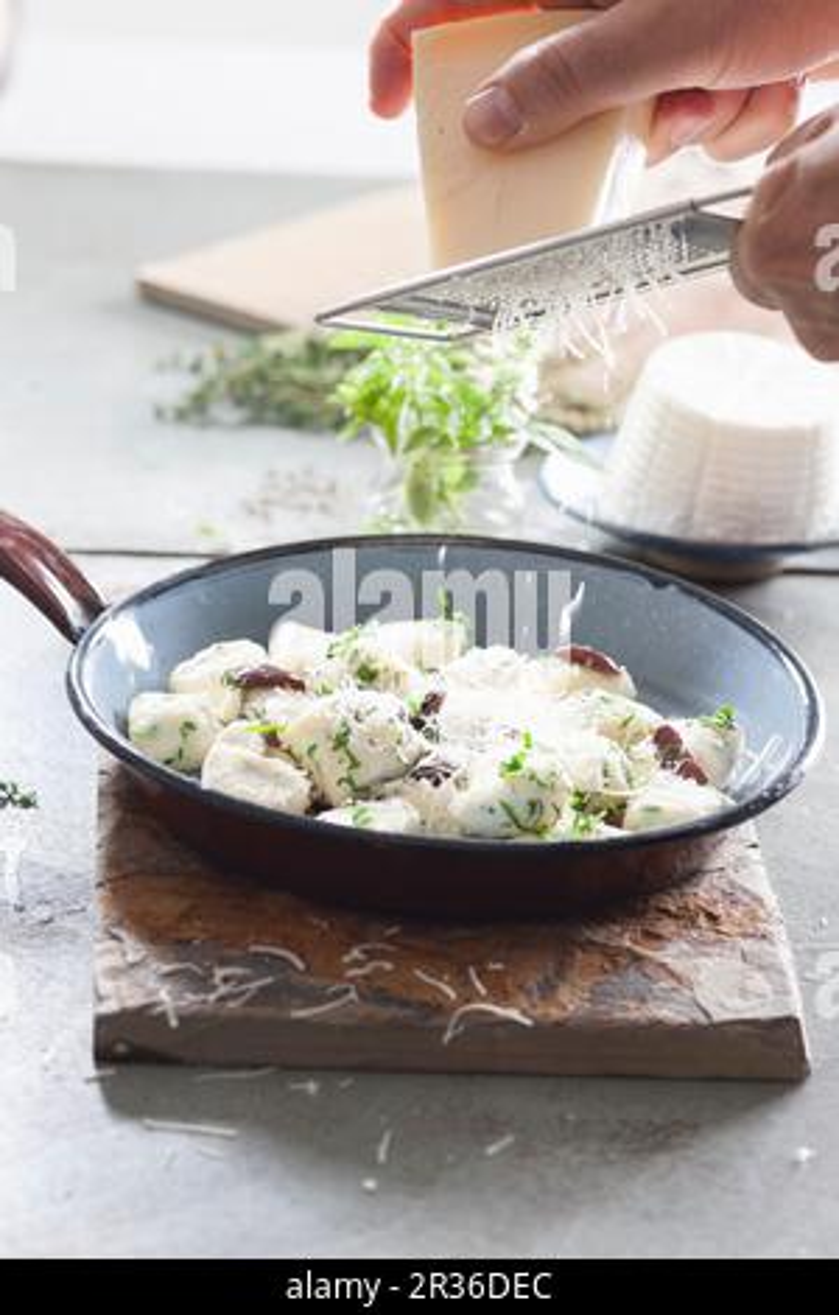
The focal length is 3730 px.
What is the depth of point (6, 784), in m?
1.17
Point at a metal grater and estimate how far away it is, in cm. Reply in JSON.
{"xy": [552, 272], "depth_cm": 113.2}
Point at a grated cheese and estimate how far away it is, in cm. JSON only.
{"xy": [188, 1128], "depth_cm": 101.5}
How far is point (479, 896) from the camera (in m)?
1.06
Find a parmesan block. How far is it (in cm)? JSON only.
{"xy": [502, 177], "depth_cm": 119.6}
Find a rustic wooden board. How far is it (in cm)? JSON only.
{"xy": [420, 977], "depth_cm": 105.1}
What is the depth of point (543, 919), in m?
1.07
